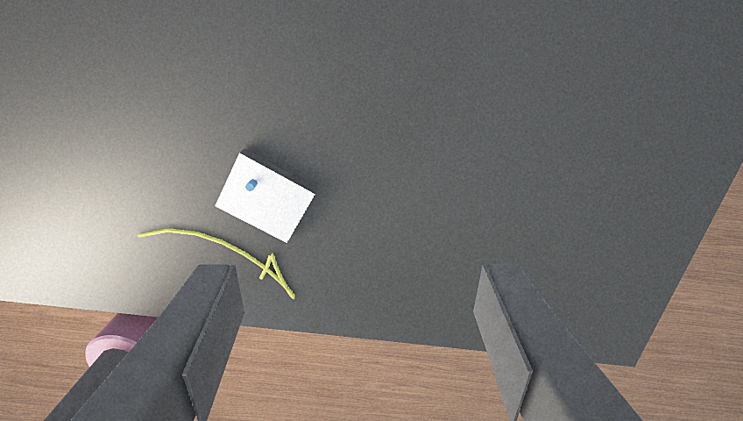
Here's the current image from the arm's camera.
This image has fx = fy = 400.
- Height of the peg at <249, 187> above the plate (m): 0.011 m
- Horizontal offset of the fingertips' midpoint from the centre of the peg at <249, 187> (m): 0.147 m
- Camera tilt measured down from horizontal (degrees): 65 deg
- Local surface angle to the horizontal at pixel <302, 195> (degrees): 1 deg
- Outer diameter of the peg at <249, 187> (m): 0.008 m
